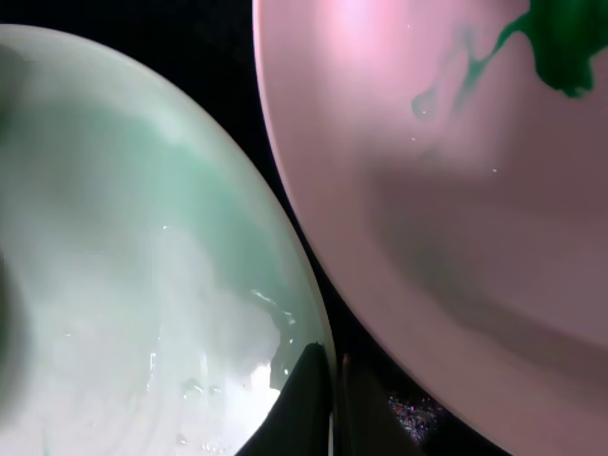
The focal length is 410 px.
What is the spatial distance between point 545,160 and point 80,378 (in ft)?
0.430

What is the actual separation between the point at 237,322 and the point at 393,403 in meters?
0.043

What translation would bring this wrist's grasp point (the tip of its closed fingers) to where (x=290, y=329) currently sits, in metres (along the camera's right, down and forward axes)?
(-0.008, -0.010, 0.004)

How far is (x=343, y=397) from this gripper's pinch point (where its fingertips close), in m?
0.027

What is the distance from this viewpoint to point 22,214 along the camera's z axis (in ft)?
0.392

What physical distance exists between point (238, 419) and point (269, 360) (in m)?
0.018

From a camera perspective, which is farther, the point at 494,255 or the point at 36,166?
the point at 36,166

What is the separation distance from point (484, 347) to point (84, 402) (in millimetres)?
109

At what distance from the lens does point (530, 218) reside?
0.271ft

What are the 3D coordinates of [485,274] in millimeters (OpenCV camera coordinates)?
(39, 10, 86)

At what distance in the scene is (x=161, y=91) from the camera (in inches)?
3.95

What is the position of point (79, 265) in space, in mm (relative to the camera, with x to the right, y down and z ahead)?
(-62, 10, 117)

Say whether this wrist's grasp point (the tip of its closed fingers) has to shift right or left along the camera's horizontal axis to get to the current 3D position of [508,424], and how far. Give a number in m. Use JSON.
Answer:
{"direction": "right", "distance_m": 0.036}

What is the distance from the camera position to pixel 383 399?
0.067 meters

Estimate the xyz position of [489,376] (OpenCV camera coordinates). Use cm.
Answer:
(3.9, 3.1, 8.4)

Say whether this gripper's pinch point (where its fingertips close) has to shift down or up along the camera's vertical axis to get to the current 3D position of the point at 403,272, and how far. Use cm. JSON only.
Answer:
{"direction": "up", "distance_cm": 2.5}

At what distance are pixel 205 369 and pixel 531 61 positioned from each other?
0.336 ft

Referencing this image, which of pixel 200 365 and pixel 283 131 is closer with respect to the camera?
pixel 283 131

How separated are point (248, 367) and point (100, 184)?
0.062m

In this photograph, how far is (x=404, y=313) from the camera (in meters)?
0.086

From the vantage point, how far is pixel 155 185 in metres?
0.107

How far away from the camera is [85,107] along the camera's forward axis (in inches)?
4.27

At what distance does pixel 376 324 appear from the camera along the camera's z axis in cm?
8.5

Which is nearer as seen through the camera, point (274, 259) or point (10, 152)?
point (274, 259)

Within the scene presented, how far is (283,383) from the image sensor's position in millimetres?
101
